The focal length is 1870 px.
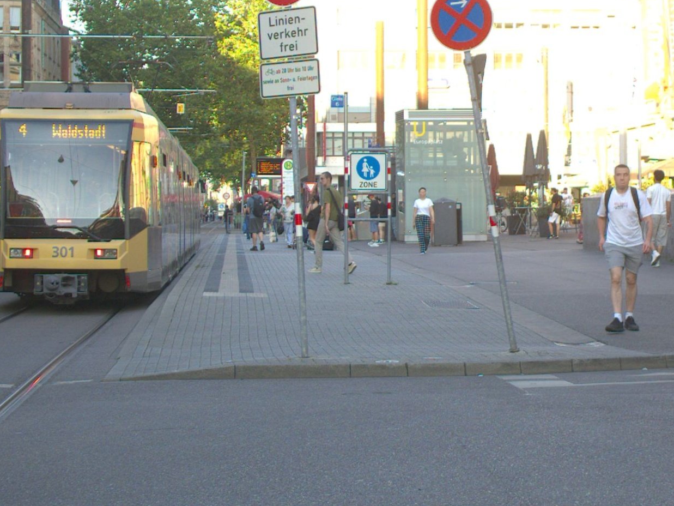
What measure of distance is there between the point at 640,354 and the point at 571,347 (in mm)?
1602

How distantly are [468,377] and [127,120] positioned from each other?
40.2 feet

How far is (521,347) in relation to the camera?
19037 mm

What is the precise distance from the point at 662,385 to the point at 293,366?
10.4 ft

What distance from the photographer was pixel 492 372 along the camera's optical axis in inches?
643

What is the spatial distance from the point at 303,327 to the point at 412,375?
502 cm

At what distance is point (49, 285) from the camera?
27780 mm

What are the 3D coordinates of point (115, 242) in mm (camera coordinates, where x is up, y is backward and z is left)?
(152, -26731, 3154)

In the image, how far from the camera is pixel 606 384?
609 inches

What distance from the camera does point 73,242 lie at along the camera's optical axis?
26663mm

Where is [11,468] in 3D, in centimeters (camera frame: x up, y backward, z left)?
(-125, -1101, 190)

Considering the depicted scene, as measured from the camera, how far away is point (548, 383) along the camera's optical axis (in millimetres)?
15587

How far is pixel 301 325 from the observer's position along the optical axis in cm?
2145

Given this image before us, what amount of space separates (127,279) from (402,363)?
1154cm

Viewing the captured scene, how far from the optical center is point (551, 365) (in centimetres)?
1647

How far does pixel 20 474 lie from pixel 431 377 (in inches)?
234

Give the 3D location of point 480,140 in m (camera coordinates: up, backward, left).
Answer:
(3.79, -63.21, -4.87)

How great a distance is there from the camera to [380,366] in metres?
16.3
